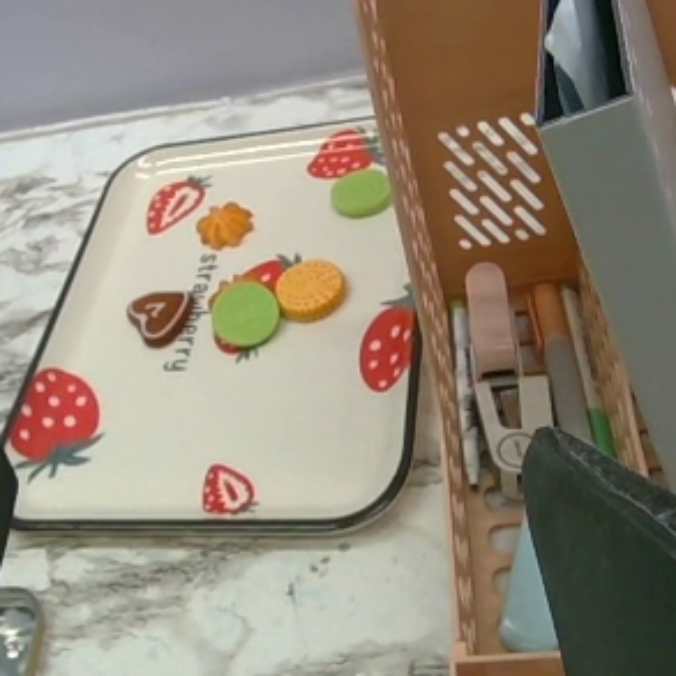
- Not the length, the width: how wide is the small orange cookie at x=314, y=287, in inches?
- Something like 1.7 in.
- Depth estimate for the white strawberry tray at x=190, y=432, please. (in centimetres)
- I'd say 55.5 cm.
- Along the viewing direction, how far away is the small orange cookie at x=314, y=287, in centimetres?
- Its depth is about 59.5 cm.
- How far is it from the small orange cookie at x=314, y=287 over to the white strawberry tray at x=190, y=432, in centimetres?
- The distance is about 12.6 cm.
